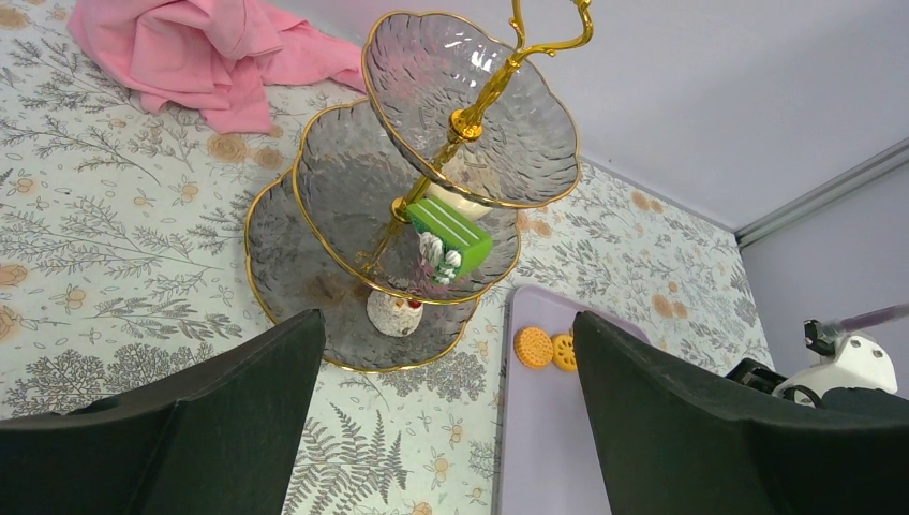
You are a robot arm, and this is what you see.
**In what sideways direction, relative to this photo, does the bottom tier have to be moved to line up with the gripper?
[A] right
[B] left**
A

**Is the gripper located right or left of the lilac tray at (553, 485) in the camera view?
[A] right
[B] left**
B

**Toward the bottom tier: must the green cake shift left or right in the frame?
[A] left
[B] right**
A

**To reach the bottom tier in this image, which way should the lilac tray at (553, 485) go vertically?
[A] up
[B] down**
A

